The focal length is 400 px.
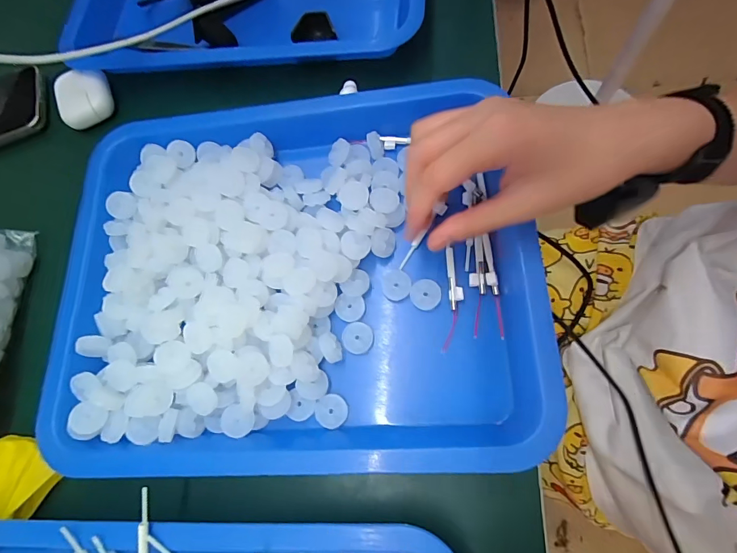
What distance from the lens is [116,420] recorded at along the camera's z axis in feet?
0.864

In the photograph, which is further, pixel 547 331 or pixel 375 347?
pixel 375 347

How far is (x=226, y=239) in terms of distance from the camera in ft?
0.929

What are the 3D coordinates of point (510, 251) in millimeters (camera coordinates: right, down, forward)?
(93, -17, 265)

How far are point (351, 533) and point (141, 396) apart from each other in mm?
158

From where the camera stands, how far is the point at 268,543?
0.227 metres

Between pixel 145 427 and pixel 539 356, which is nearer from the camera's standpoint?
pixel 539 356

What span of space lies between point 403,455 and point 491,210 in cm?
14.8

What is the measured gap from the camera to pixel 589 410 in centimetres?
38.9

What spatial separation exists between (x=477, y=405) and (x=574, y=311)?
223 millimetres

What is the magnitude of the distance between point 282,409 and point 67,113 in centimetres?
33.0

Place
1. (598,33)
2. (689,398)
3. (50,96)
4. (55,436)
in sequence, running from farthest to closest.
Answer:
(598,33) > (50,96) > (689,398) > (55,436)

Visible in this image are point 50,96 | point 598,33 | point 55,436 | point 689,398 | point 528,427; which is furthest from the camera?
point 598,33

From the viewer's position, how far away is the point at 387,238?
283 mm

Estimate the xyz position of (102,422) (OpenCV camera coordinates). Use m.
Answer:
(-0.174, 0.095, 0.263)

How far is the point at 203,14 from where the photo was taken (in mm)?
334

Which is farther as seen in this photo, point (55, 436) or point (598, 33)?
point (598, 33)

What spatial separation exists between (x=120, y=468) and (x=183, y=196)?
0.184 meters

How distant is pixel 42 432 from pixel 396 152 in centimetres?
31.0

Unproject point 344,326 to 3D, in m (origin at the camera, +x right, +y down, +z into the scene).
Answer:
(-0.016, 0.034, 0.278)

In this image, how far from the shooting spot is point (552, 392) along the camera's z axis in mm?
224

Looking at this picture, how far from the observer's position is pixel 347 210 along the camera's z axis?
283 millimetres

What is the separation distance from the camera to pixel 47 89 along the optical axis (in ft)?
1.223
